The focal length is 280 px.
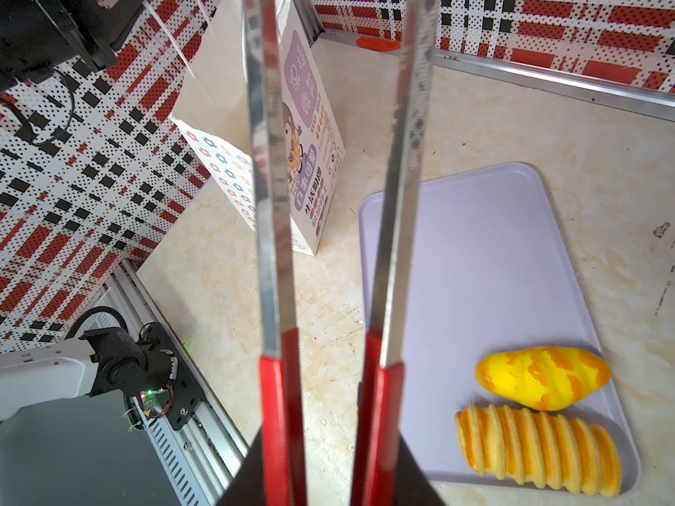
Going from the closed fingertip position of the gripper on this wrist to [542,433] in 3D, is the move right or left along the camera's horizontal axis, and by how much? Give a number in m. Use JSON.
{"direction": "right", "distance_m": 0.216}

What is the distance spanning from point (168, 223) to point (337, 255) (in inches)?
19.74

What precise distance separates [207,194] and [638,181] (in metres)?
0.752

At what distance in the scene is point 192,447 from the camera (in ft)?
1.509

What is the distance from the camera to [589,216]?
389 millimetres

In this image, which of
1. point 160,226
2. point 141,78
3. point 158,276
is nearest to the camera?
point 141,78

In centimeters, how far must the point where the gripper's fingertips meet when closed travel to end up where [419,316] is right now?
34.2

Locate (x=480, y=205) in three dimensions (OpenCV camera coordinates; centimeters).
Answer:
(21.5, -6.7, 43.7)

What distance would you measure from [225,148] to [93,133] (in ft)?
1.423

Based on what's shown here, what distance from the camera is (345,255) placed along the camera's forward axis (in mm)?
484

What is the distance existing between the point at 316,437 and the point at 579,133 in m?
0.565

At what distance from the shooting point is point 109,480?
0.488 metres

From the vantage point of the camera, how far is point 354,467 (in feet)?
0.205

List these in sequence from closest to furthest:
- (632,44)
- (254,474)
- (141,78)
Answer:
(254,474)
(632,44)
(141,78)

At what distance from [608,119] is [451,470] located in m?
0.501

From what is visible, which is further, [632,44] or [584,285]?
[632,44]

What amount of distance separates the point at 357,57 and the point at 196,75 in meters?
0.425

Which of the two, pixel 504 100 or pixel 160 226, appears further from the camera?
pixel 160 226

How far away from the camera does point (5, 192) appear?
469 mm

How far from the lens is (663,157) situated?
15.13 inches

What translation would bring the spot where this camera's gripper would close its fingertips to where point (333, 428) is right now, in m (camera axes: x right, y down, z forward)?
(-0.001, 0.182, 0.309)

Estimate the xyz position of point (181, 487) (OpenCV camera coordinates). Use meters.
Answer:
(-0.247, 0.346, 0.444)

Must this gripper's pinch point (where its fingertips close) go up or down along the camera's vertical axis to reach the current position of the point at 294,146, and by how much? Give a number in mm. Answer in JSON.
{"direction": "up", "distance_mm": 184}

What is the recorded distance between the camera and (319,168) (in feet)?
1.510

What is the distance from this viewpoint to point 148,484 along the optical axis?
46.3cm

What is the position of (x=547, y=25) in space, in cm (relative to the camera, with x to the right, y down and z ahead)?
(33.4, -34.1, 45.9)

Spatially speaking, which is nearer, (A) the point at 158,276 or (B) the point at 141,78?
(B) the point at 141,78
